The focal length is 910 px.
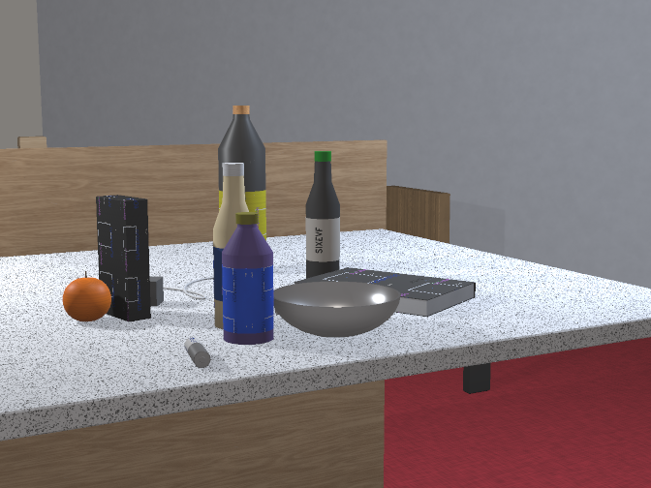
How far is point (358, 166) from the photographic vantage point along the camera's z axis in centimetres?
225.8

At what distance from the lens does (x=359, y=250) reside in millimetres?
1973

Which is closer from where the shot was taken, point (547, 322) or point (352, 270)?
point (547, 322)

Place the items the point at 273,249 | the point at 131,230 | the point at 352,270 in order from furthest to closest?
the point at 273,249 → the point at 352,270 → the point at 131,230

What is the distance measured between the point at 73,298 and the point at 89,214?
70.5cm

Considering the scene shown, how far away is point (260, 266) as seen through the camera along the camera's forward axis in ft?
3.869

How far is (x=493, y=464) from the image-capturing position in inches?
103.01

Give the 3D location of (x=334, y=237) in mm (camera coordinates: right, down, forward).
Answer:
(16, -11, 1592)

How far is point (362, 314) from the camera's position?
1.180 meters

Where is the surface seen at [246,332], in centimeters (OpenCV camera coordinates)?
(-10.3, 11.6, 118.7)

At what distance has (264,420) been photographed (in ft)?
7.310

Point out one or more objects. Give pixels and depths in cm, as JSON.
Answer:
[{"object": "battery", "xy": [197, 352], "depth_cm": 107.8}, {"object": "bottle", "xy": [323, 220], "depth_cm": 157.9}, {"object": "box", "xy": [124, 255], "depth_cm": 130.2}]

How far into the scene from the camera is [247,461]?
7.284 feet

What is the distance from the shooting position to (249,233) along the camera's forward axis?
3.886 feet

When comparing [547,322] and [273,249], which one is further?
[273,249]

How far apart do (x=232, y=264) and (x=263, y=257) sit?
0.140ft

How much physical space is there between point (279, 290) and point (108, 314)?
0.885 feet

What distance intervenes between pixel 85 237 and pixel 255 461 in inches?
27.69
